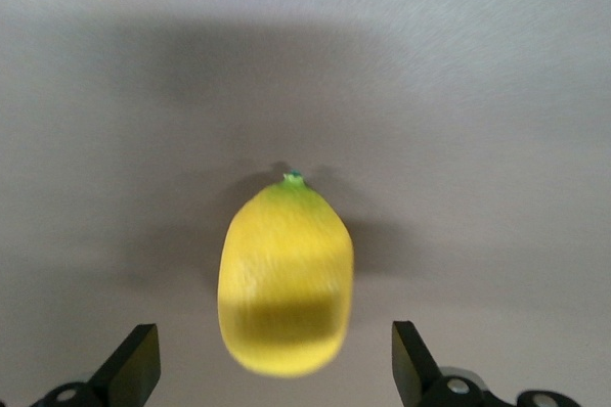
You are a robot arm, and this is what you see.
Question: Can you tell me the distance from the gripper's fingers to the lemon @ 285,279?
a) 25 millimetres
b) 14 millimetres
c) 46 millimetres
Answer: a

